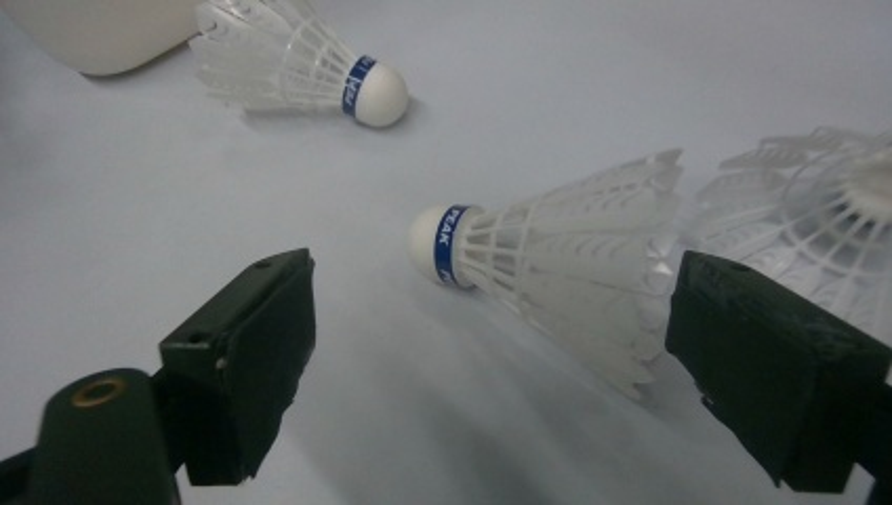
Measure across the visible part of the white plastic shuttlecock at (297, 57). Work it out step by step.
Real size ≈ 8.2 cm
Edges: (190, 42), (396, 71)
Apparent size = √((396 - 190)² + (71 - 42)²) = 208 px
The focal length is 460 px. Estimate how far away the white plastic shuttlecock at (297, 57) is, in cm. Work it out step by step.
Distance = focal length · real size / apparent size = 460 · 8.2 / 208 = 18.1 cm
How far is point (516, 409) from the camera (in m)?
0.135
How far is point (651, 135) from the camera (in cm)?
18.5
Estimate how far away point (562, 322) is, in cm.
11.2
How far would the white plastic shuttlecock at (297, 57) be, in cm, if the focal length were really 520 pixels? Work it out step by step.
Distance = focal length · real size / apparent size = 520 · 8.2 / 208 = 20.5 cm
